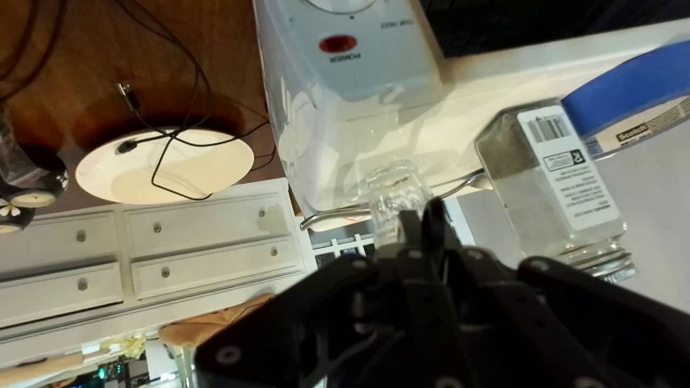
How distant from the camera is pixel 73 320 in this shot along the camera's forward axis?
1.276 meters

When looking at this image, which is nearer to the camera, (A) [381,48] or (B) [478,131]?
(A) [381,48]

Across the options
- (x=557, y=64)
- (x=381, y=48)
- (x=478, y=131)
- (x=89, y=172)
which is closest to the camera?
(x=381, y=48)

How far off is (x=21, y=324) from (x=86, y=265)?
9.22 inches

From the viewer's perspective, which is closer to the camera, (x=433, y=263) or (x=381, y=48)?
(x=433, y=263)

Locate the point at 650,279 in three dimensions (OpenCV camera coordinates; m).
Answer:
(1.165, 0.326, 1.525)

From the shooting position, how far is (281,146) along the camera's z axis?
34.4 cm

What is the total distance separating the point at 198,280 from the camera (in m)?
1.498

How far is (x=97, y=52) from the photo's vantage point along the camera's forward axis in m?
0.359

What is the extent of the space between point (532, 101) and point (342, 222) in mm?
182

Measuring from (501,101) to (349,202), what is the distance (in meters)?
0.131

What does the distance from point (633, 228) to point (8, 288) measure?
2205 millimetres

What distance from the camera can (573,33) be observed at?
0.427 metres

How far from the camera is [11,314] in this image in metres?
1.195

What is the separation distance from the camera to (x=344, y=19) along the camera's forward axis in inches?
7.07

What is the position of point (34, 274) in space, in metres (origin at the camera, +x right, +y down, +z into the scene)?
(-1.007, 0.255, 1.271)

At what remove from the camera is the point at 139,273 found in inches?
55.77

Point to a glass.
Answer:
(398, 195)
